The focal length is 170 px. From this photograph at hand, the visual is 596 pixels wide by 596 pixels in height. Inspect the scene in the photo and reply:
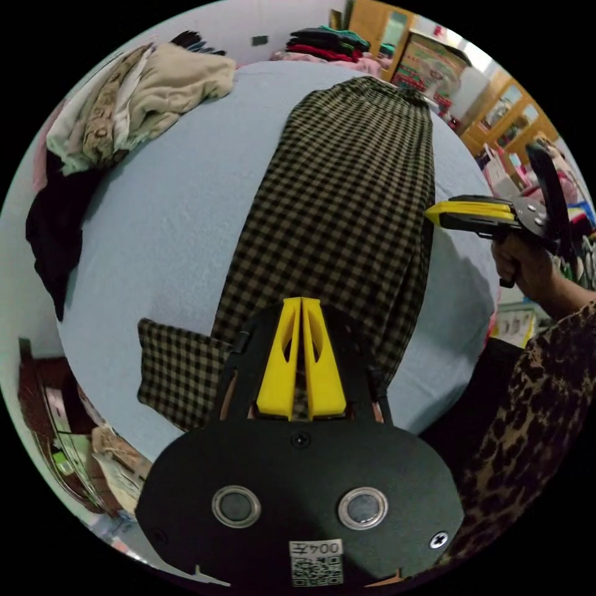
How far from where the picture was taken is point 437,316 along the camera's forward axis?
0.760 feet

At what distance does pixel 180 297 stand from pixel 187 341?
2.61 inches

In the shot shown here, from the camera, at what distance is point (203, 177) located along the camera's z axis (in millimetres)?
241

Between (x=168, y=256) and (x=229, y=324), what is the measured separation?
0.161m

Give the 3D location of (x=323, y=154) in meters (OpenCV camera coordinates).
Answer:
(0.038, -0.255, 0.233)

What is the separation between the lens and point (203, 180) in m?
0.241

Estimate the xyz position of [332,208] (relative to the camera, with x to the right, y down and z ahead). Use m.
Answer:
(0.044, -0.135, 0.223)

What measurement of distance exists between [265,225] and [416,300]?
0.238 meters

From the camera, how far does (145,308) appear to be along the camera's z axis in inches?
8.88

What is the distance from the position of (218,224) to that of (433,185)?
1.324 ft

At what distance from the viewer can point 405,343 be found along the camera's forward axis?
21.8 cm

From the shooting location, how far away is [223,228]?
23.5 cm

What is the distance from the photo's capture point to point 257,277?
22.2cm

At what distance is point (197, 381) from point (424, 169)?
1.801 ft

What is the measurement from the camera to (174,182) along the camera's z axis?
24.1cm

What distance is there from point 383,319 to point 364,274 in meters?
0.064

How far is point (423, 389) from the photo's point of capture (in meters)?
0.226

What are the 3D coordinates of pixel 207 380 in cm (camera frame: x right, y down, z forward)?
(-13.2, 10.7, 21.1)
